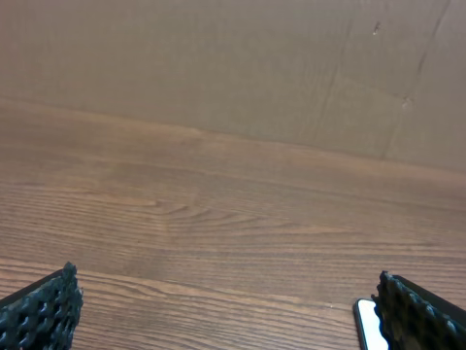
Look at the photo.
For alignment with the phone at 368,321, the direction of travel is right.
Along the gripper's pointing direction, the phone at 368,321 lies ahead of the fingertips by 128 mm.
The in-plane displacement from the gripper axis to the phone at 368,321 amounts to 125 mm to the right and 173 mm down.
